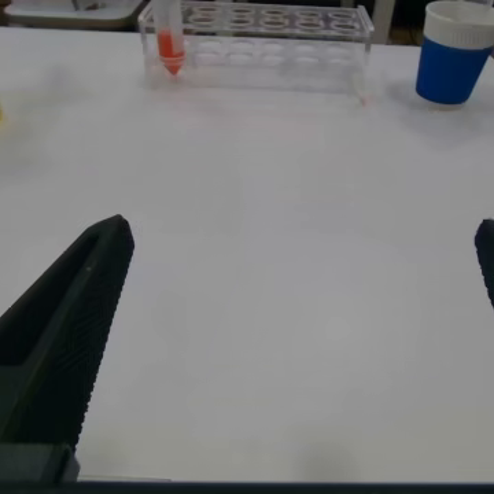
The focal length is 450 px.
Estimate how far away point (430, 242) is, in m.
0.34
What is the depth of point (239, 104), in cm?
48.0
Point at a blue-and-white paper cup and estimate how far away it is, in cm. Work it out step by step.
Location: (464, 25)
Opposite edges: (422, 48), (487, 57)
Span in pixels = sqrt((487 - 422)**2 + (57 - 48)**2) = 66 px
Actual span ~ 6.5 cm
Distance = focal length * actual span / span in pixels = 450 * 6.5 / 66 = 44.3 cm
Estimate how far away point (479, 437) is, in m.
0.23
